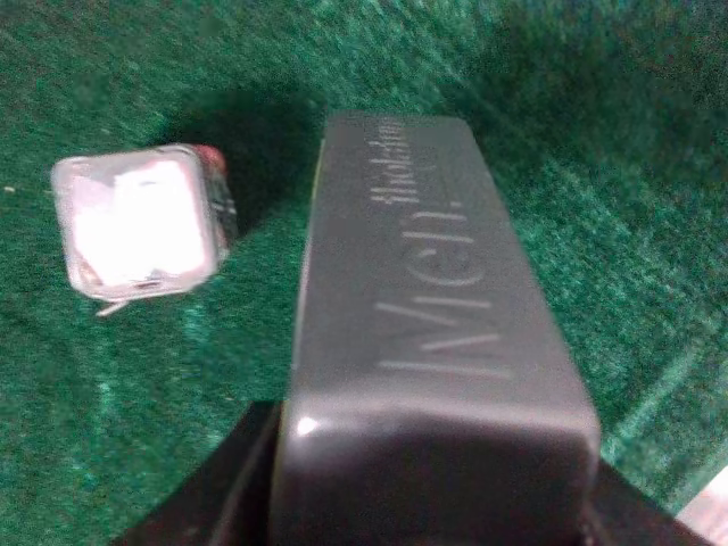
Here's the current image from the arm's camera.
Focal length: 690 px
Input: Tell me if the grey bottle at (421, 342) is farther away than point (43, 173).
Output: No.
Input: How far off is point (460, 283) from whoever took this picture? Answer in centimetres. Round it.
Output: I'd estimate 10 cm.
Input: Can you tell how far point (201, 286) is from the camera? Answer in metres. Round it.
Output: Point (201, 286) sits about 0.29 m away.
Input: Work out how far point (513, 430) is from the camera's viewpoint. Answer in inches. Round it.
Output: Its depth is about 3 in.
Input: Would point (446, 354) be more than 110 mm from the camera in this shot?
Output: No.
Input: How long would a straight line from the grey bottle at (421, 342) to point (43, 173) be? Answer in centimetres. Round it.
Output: Straight line: 24 cm.
